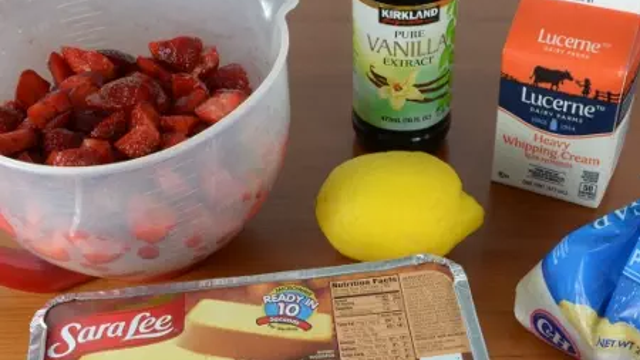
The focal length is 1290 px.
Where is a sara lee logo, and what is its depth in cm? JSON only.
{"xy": [115, 330], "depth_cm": 59.7}
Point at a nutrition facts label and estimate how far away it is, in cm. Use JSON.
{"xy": [376, 345], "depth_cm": 59.3}
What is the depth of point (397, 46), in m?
0.703
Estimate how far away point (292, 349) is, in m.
0.591
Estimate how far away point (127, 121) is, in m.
0.652
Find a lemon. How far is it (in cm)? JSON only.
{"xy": [396, 207], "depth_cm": 65.9}
